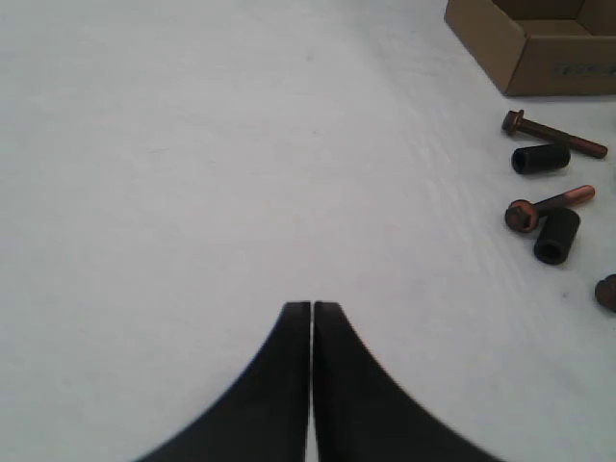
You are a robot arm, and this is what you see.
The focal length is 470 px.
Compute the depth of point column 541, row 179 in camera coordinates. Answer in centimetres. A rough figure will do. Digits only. 35
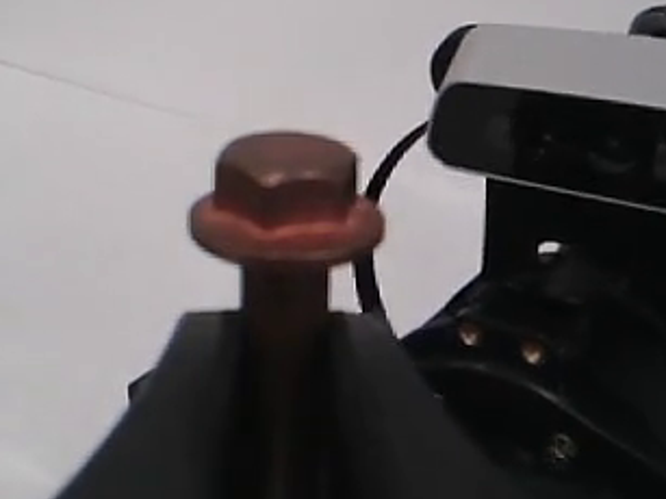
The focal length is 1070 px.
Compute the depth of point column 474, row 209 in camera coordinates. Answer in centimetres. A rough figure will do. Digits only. 75
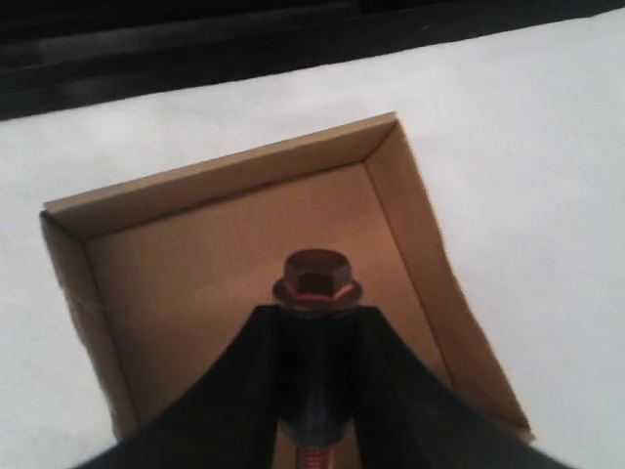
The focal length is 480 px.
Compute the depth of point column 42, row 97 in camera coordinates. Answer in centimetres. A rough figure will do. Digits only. 21
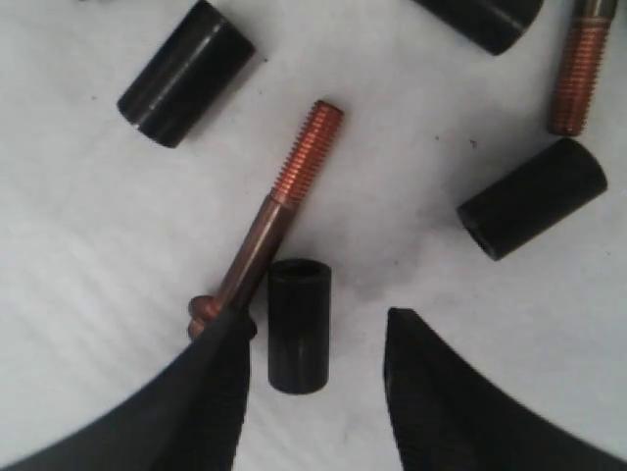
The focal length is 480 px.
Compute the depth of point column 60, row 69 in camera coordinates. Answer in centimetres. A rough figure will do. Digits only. 13
